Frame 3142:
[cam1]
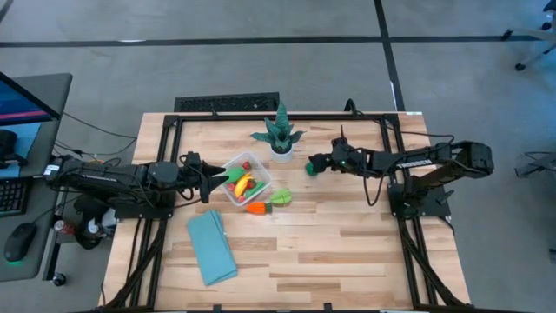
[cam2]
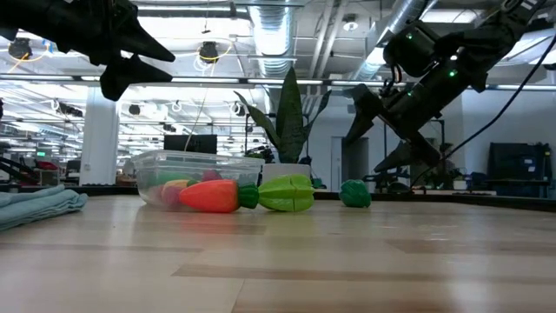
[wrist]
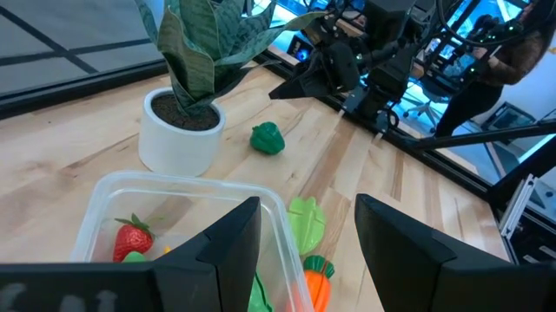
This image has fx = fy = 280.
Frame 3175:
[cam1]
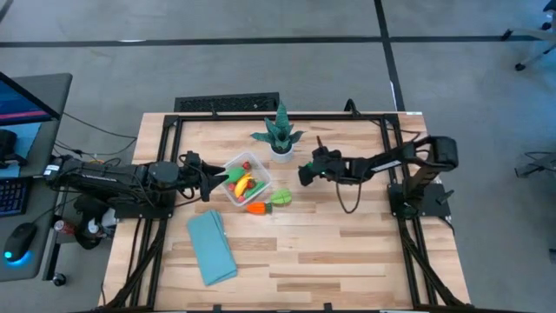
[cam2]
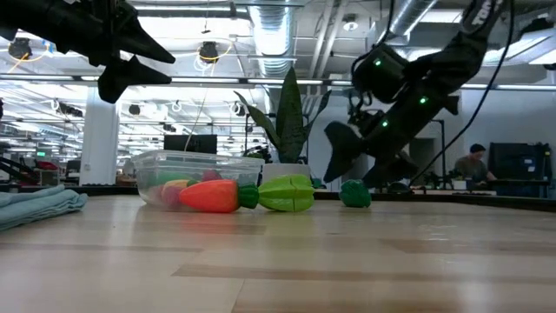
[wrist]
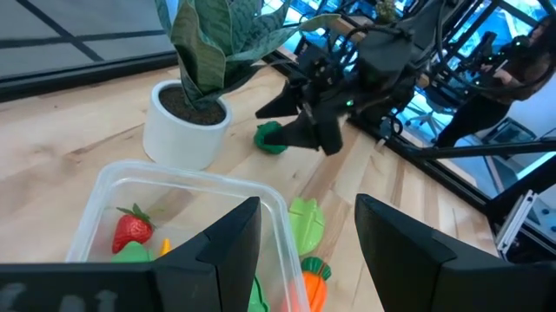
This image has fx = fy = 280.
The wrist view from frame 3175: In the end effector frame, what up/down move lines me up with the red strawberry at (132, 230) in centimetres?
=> Down 8.4 cm
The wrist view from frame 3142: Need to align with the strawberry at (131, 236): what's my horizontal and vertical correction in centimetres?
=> Left 14.0 cm, down 9.0 cm
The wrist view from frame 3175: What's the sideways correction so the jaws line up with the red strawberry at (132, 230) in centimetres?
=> Left 13.7 cm
